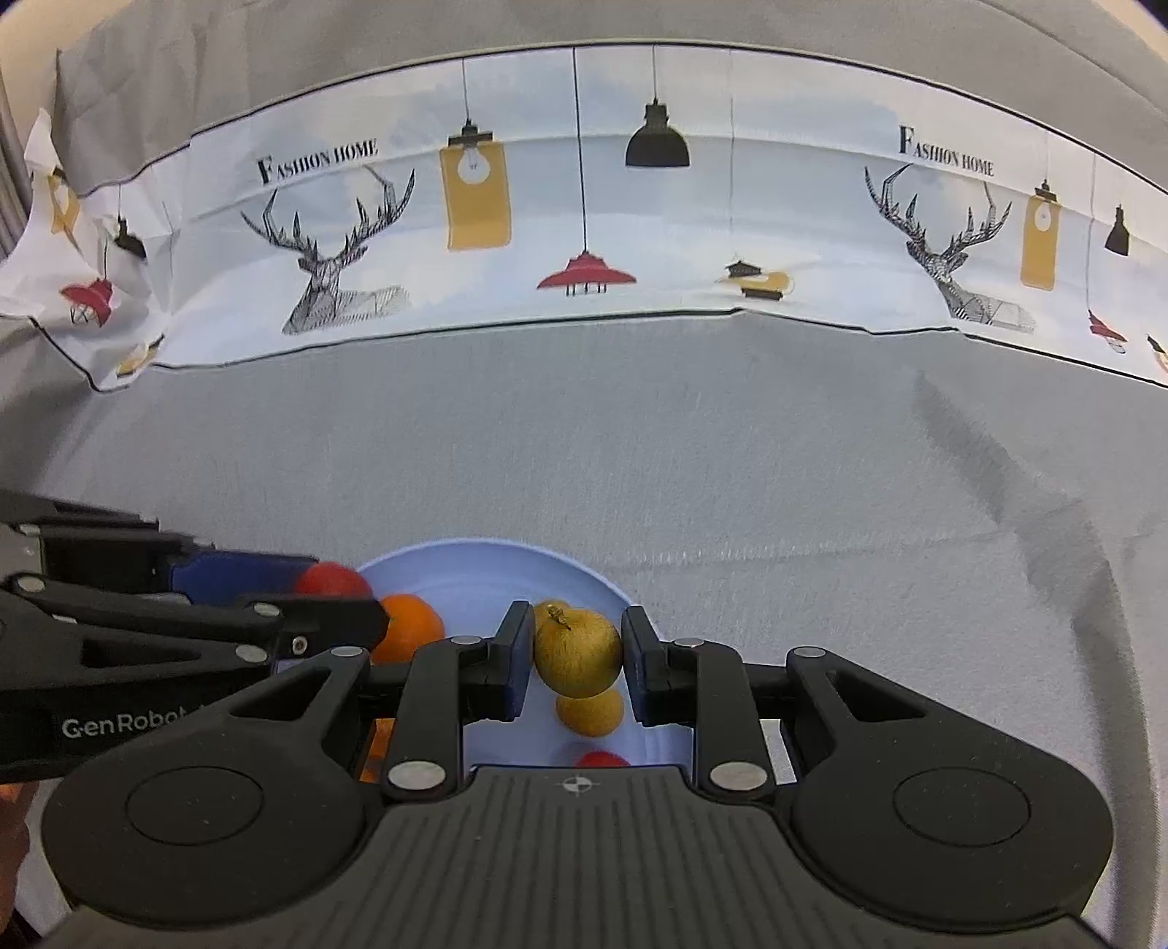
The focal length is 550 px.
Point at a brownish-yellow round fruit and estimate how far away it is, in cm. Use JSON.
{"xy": [577, 644], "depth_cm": 13.0}
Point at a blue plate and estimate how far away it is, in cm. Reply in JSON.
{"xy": [468, 578], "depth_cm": 26.0}
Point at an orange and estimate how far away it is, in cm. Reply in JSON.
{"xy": [415, 624], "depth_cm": 23.0}
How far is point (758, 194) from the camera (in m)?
0.434
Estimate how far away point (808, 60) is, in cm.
34.2
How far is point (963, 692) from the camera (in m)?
0.214
